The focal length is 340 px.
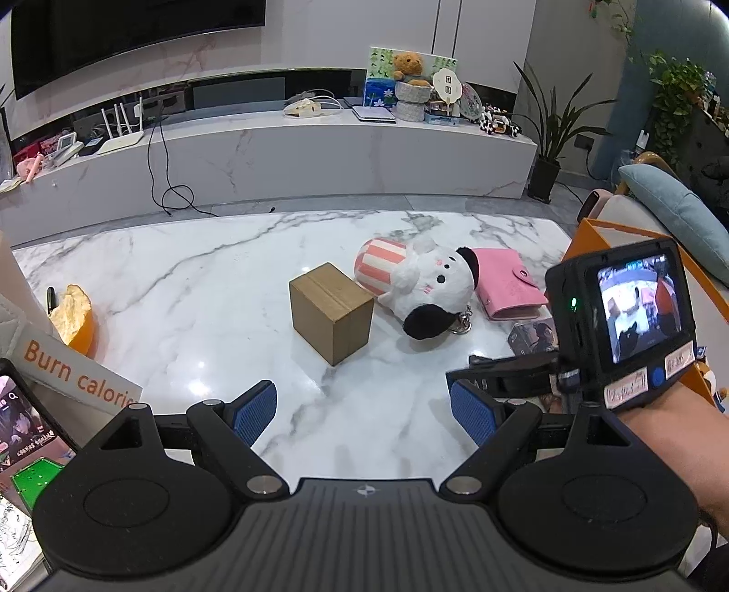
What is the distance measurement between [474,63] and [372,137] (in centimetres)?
65.8

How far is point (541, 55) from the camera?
1154mm

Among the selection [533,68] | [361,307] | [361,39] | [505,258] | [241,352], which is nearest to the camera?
[361,307]

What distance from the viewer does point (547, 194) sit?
148.9 centimetres

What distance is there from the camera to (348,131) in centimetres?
112.9

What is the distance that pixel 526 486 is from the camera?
0.055 m

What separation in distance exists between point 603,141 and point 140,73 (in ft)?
8.134

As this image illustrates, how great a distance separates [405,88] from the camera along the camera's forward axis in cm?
112.6

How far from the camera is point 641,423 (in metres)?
0.118

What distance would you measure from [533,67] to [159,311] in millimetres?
1791

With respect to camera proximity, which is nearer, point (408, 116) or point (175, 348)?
point (175, 348)

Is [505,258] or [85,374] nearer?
[85,374]

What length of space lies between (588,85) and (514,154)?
77.8cm

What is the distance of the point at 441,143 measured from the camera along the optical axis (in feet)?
4.019

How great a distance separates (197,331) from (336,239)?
0.203 meters

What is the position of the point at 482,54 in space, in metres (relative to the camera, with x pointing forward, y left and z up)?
(1.159, -0.528, 1.127)

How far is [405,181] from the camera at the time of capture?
1.323m

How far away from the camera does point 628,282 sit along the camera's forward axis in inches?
4.87

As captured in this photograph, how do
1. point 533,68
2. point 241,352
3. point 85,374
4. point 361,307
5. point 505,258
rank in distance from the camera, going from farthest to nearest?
point 533,68 → point 505,258 → point 241,352 → point 361,307 → point 85,374

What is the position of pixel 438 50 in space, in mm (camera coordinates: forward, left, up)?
(1136, -315, 1095)

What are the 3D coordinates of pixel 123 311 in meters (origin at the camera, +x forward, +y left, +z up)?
(0.303, 0.265, -0.007)

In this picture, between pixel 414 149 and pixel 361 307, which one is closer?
pixel 361 307

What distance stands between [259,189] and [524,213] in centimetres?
114.9
